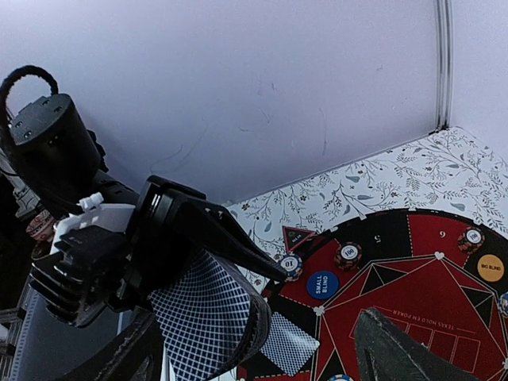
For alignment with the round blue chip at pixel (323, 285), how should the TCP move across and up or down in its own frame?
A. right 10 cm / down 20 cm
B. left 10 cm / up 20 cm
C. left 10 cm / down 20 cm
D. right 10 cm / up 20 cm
A.

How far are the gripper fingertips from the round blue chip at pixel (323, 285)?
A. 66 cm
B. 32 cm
B.

